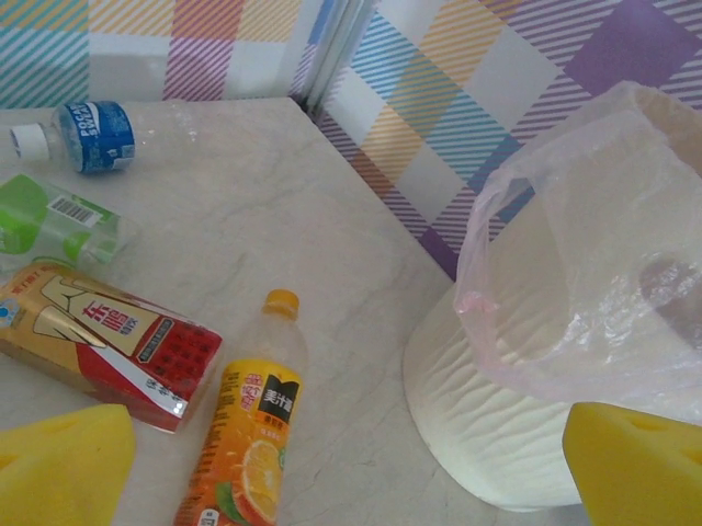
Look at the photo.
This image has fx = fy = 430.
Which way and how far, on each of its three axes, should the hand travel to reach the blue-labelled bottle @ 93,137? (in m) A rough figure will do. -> Left by 0.22 m / up by 0.01 m / forward by 0.33 m.
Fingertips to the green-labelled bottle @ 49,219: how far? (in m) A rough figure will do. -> 0.32 m.
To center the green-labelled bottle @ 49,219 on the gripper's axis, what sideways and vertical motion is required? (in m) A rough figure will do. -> Left by 0.22 m / down by 0.04 m.
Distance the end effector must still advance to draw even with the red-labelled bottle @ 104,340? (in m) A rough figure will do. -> 0.15 m.
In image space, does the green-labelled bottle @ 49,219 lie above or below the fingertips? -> Above.
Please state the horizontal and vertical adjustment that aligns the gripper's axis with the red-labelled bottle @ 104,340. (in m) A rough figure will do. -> Left by 0.15 m / down by 0.09 m.
